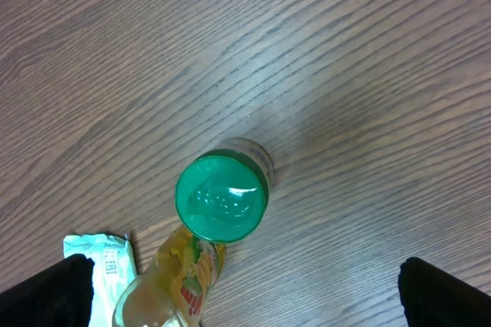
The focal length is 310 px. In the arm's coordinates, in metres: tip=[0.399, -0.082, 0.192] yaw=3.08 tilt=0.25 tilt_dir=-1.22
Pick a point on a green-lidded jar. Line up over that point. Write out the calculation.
Green-lidded jar: pixel (225, 181)
Spot straight below the gripper: (275, 154)
Gap right in the image: about -0.031 m
Gap up in the image: about -0.004 m
Image right, in the arm's axes = (cos(yaw), sin(yaw)) = (cos(3.08), sin(3.08)) = (-0.998, 0.062)
Image up, in the arm's axes = (-sin(yaw), cos(yaw)) = (-0.062, -0.998)
Move = gap right * image right + gap up * image up = -0.031 * (-0.998, 0.062) + (-0.004) * (-0.062, -0.998) = (0.031, 0.002) m
Goal = tip + move = (0.399, -0.082) + (0.031, 0.002) = (0.430, -0.080) m
Length of the move = sqrt(0.031^2 + 0.002^2) = 0.031 m
Lined up already (within 0.02 m)? 0.031 >= 0.02, so no
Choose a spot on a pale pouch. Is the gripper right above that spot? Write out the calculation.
Pale pouch: pixel (108, 250)
Spot straight below the gripper: (275, 154)
Gap right in the image: about -0.165 m
Gap up in the image: about -0.100 m
Image right, in the arm's axes = (cos(yaw), sin(yaw)) = (cos(3.08), sin(3.08)) = (-0.998, 0.062)
Image up, in the arm's axes = (-sin(yaw), cos(yaw)) = (-0.062, -0.998)
Move = gap right * image right + gap up * image up = -0.165 * (-0.998, 0.062) + (-0.100) * (-0.062, -0.998) = (0.171, 0.090) m
Goal = tip + move = (0.399, -0.082) + (0.171, 0.090) = (0.570, 0.008) m
Length of the move = sqrt(0.171^2 + 0.090^2) = 0.193 m
Lined up (within 0.02 m)? 0.193 >= 0.02, so no
